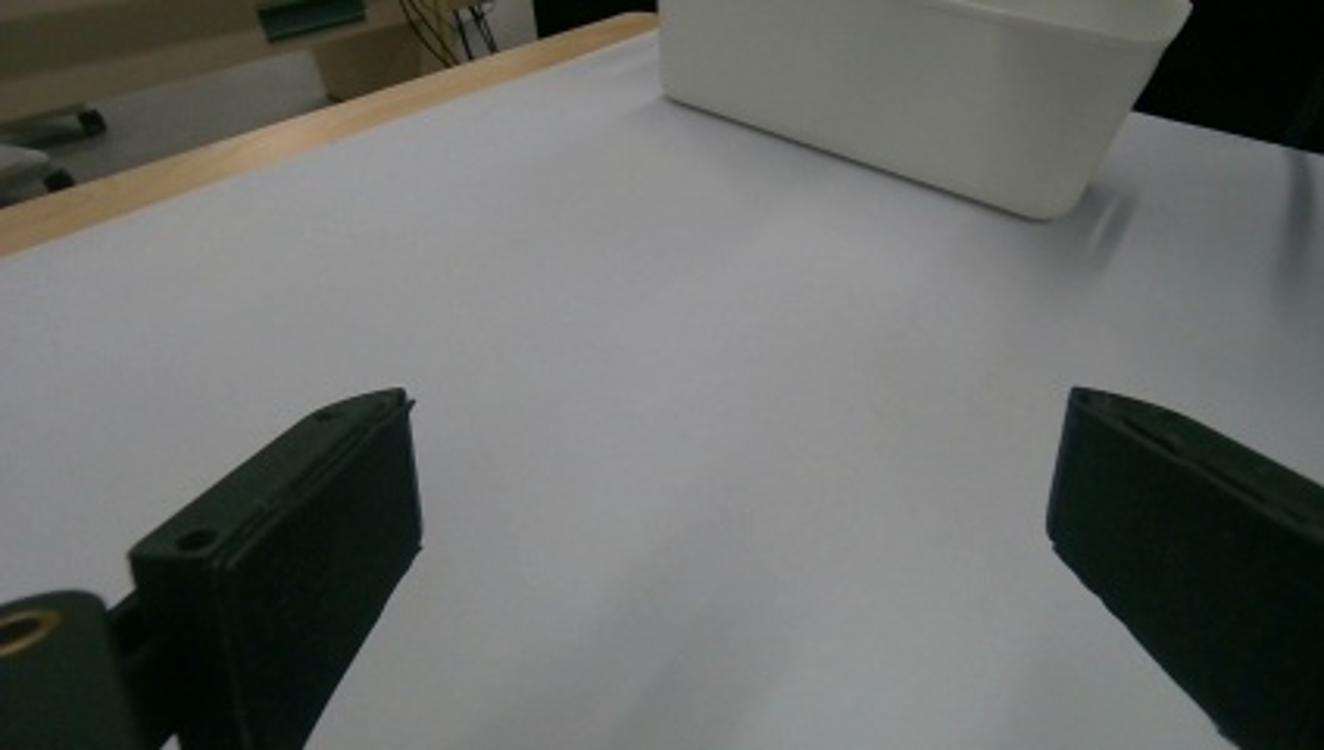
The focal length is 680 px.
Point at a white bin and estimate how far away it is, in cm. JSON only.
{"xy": [919, 95], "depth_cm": 35.0}
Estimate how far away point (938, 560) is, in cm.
20.6
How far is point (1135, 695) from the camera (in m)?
0.18
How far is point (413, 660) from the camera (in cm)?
17.8
